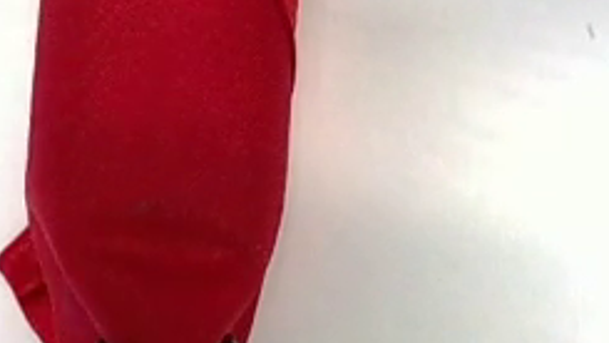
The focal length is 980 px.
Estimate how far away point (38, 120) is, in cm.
14.0
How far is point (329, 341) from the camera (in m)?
0.153
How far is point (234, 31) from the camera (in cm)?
13.8
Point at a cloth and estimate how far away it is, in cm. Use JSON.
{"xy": [167, 31], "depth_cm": 13.6}
